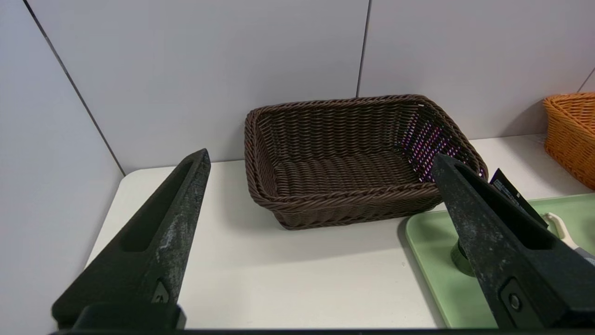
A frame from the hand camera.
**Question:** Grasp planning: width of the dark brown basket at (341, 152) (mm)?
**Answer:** 189 millimeters

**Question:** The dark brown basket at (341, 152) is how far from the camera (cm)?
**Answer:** 51.6 centimeters

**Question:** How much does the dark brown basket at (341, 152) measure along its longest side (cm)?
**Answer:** 29.5 centimeters

